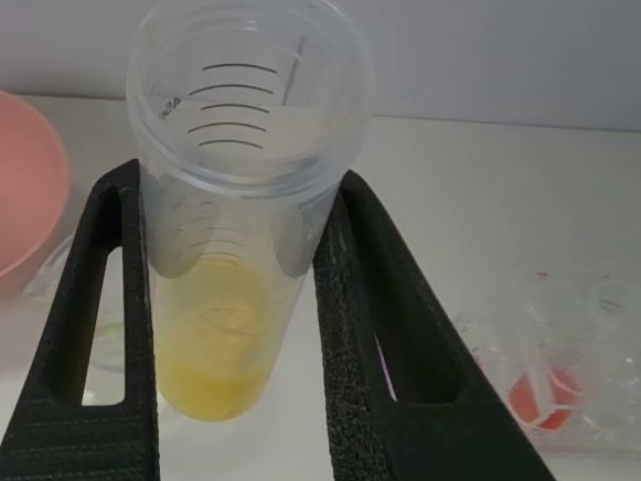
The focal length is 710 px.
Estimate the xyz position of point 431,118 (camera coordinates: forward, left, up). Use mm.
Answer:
(580, -83, 95)

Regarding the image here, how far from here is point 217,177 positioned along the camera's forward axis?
3.81 inches

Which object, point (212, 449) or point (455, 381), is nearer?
point (455, 381)

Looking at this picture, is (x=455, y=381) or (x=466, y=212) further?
(x=466, y=212)

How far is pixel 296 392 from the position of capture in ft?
1.423

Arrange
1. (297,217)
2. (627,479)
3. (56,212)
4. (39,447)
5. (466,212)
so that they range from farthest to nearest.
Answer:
(466,212), (627,479), (56,212), (297,217), (39,447)

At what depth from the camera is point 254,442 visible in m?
0.411

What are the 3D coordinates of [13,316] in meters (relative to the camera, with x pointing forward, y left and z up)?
(0.413, 0.188, -0.047)

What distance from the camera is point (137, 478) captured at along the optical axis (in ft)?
0.232

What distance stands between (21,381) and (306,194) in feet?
1.147

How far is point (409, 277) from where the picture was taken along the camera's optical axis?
100 mm

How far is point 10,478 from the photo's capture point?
0.068 meters

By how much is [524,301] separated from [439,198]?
0.125m

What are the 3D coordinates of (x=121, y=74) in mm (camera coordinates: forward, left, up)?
(493, 142, 120)

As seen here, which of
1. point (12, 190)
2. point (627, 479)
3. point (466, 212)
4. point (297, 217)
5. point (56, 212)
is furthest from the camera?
point (466, 212)

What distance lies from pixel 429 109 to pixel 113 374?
1.046 ft

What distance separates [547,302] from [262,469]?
18.6 centimetres

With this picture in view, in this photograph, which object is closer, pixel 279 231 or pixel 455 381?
pixel 455 381

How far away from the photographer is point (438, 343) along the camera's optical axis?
9.1 centimetres

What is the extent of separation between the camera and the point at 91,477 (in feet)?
0.229

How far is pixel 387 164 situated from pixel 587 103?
16.3 centimetres

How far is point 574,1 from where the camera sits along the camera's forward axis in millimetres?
495

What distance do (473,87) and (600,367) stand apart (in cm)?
22.0
